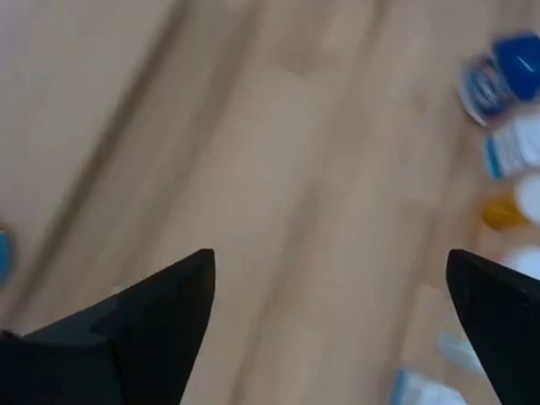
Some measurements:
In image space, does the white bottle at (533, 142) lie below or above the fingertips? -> above
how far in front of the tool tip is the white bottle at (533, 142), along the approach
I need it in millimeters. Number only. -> 240
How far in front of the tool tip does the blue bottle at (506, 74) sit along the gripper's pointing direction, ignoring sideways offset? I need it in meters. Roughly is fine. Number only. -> 0.27
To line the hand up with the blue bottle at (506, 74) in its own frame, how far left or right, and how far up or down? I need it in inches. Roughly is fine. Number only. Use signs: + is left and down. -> (-7, -2)
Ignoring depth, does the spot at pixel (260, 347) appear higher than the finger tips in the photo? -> no
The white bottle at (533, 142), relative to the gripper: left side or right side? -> right
